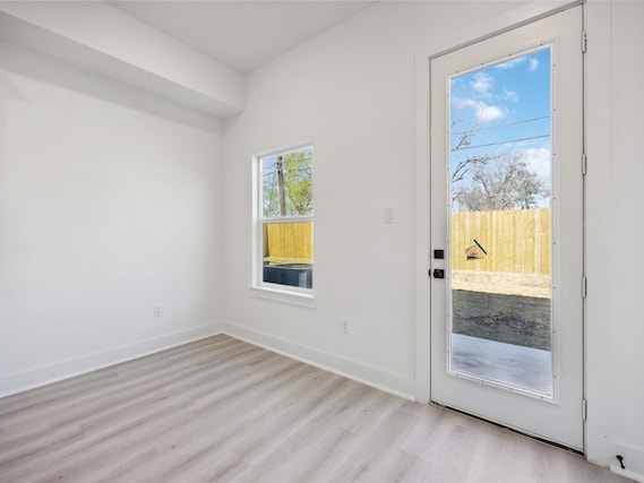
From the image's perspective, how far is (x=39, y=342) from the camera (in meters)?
2.50

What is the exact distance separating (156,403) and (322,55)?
10.3ft

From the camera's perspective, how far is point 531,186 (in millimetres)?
1885

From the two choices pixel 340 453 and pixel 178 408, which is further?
pixel 178 408

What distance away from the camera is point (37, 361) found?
2488 mm

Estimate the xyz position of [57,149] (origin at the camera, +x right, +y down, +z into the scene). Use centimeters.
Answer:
(-220, -76, 258)

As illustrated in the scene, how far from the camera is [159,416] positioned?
2.07 m

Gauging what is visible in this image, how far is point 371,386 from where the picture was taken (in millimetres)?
2524

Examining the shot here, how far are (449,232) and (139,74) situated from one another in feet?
9.67

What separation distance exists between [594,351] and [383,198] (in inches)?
61.0

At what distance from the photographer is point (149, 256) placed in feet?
10.5

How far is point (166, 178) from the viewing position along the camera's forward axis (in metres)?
3.33

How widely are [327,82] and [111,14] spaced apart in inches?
71.2

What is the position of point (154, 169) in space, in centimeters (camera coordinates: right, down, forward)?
(-173, -75, 323)

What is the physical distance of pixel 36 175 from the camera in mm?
2479

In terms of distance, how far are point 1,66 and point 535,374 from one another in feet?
13.9

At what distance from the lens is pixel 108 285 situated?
2901mm

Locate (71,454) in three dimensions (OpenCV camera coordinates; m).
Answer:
(-1.36, 1.16, 1.70)

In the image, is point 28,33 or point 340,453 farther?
point 28,33

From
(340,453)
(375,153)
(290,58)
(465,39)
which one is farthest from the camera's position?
(290,58)

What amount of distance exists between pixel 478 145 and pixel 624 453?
1823mm

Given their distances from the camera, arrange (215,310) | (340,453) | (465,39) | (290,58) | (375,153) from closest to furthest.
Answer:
(340,453), (465,39), (375,153), (290,58), (215,310)

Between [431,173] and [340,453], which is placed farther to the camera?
[431,173]
